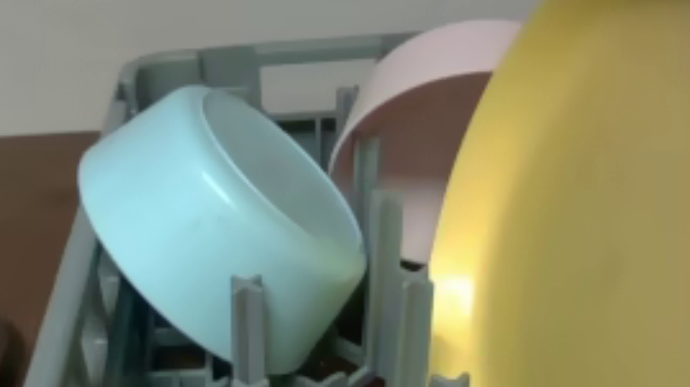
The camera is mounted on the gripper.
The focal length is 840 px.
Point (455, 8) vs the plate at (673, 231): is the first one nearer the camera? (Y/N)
N.

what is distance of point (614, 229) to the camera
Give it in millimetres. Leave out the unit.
268

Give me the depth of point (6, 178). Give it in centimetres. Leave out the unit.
52.8

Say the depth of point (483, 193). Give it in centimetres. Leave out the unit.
32.4

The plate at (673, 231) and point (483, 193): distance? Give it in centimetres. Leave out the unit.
8.7

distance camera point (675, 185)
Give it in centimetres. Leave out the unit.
24.8

